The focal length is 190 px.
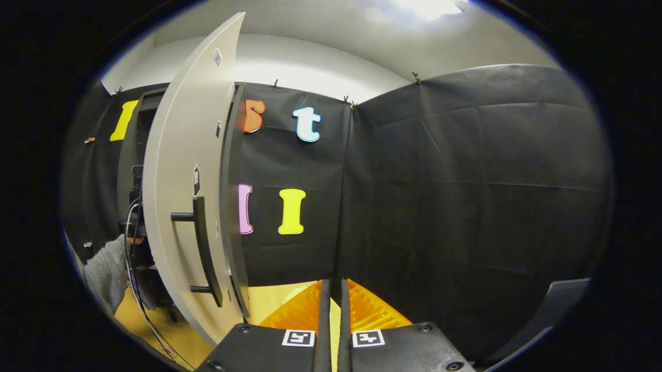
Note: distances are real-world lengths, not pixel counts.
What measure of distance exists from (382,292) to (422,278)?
0.32 meters

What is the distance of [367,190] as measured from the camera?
3.538ft

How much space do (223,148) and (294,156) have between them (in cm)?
68.7

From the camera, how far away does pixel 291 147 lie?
1.08 meters

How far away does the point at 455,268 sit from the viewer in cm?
55.2

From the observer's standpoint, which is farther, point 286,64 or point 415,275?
point 286,64

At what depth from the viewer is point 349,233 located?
3.841 feet

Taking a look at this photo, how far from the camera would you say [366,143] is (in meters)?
1.12

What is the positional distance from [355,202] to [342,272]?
56.9 cm

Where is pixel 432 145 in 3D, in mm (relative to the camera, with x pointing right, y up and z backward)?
(448, 210, -723)

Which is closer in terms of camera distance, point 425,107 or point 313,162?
point 425,107

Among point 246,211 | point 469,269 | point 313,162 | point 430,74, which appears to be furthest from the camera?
point 430,74

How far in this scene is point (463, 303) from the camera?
1.519ft

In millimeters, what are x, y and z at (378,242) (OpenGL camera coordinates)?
(266, -351, -961)

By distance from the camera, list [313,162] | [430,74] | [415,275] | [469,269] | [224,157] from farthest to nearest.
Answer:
[430,74]
[313,162]
[415,275]
[469,269]
[224,157]

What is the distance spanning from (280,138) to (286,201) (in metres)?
0.42

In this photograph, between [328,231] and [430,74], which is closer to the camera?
[328,231]

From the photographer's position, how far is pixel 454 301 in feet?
1.65

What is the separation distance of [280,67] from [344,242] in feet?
4.93

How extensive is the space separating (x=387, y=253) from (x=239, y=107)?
988 mm

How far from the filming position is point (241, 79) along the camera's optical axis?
935 millimetres

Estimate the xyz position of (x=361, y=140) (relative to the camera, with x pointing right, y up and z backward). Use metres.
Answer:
(0.197, 0.339, -1.168)

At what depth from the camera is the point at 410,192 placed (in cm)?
81.9
